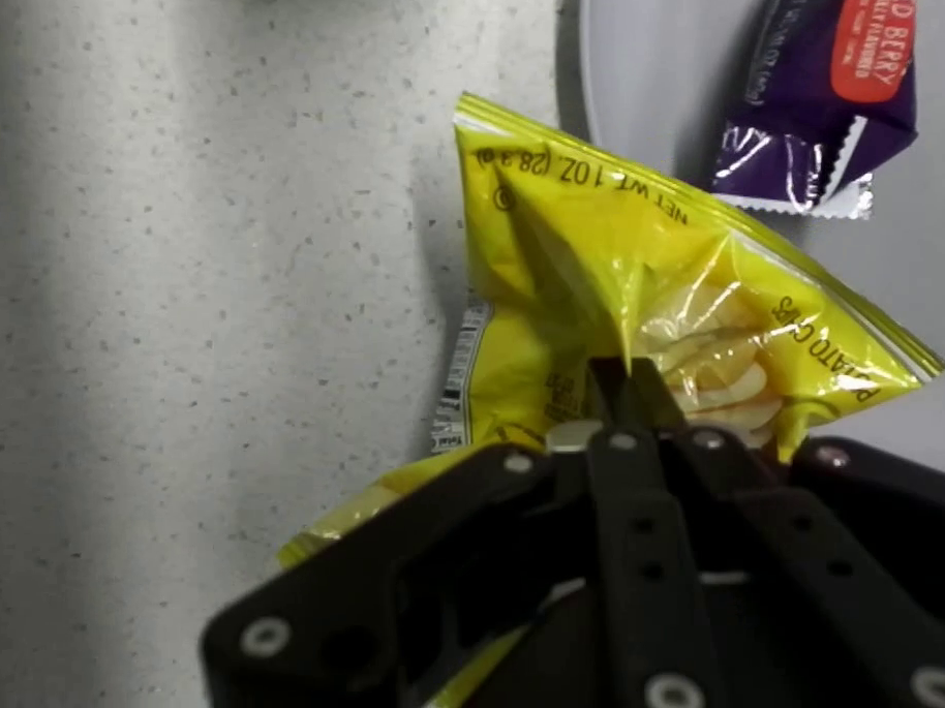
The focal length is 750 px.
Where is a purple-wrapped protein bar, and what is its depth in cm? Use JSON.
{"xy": [821, 117], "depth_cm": 18.9}
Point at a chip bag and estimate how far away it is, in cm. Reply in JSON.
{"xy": [628, 270], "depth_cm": 15.9}
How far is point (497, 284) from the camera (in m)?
0.176
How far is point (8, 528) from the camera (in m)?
0.282
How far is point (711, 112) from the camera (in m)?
0.218
